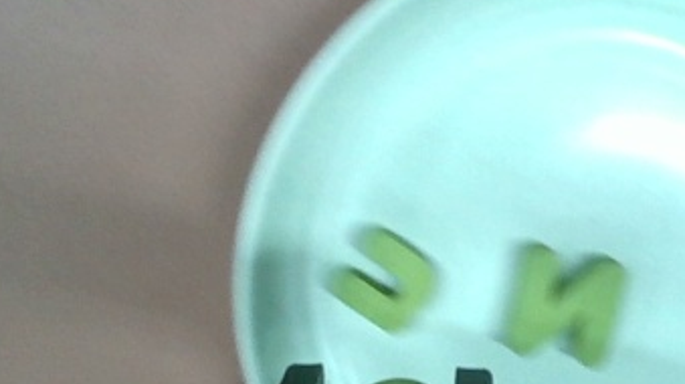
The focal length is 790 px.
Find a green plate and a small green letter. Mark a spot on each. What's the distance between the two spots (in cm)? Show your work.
Green plate: pixel (639, 91), depth ≈ 22.2 cm
Small green letter: pixel (576, 304), depth ≈ 22.2 cm
Gap in the image plane ≈ 6.3 cm
Depth gap = 22.2 − 22.2 = 0.0 cm
Total distance = √(gap in the image plane² + depth gap²) = √(6.3² + 0.0²) = 6.3 cm
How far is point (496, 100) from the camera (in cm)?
22.0
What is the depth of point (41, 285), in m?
0.223
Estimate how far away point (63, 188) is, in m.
0.220
